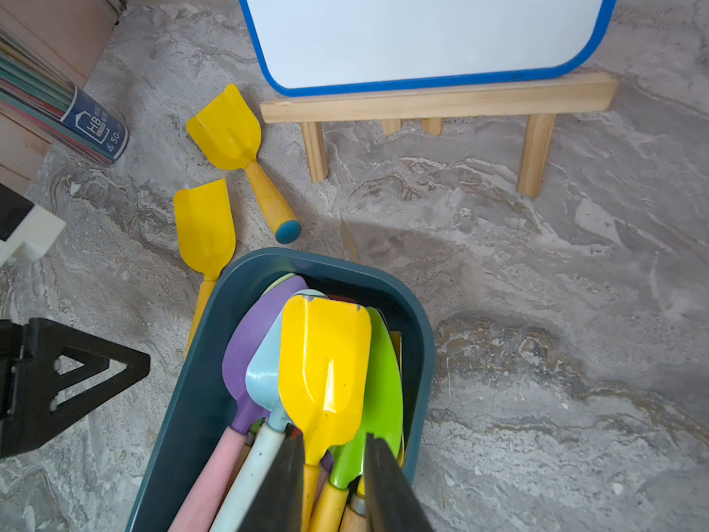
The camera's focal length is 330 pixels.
Sideways distance, fingertips to the dark teal storage box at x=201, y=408? I need it in centimeters. Just the number. Use signs: + is left.
+10.4
Sideways distance, fingertips to the top yellow shovel at x=224, y=128? I need it in centimeters. Just the number. Use signs: + is left.
+13.1
Sideways distance, fingertips to the pale blue shovel at x=263, y=365? I need it in centimeters. Just the number. Count left as positive.
+5.4
How far ahead along the tool axis is the pale blue shovel at x=263, y=365 from the TCP? I need it in centimeters. Just the number.
11.9
